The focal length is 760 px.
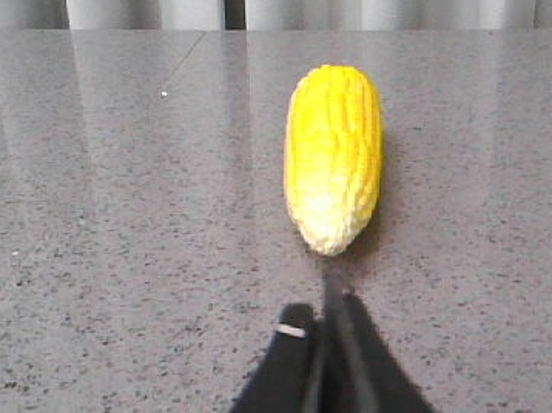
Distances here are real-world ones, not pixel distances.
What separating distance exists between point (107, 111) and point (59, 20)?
0.319 m

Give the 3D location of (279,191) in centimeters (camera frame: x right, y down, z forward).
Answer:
(0.2, -0.8, 39.9)

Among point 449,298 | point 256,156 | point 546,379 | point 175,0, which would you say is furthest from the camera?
point 175,0

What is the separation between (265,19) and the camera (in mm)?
740

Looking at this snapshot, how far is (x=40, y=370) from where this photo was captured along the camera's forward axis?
275 millimetres

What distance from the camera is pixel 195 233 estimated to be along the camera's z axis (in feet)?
1.182

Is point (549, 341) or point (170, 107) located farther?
point (170, 107)

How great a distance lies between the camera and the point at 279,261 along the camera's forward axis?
1.096 ft

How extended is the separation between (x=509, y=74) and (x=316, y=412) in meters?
0.539

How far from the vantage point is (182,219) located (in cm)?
37.4

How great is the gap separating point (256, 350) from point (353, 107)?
0.152 meters

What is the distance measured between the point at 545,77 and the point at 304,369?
20.83 inches

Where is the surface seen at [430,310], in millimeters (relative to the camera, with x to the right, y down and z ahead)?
(60, 40, 295)

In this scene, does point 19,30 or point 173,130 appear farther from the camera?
point 19,30

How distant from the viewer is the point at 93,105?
53.9cm

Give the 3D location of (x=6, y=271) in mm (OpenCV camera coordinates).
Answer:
(-115, 28, 336)

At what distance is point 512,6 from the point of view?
0.703m

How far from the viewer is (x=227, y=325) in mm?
293

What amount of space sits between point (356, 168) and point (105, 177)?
15.8 centimetres

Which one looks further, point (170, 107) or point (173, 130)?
point (170, 107)

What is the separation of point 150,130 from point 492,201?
224 mm

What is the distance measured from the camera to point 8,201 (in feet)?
1.313

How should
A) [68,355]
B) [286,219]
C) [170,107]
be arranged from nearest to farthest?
[68,355], [286,219], [170,107]
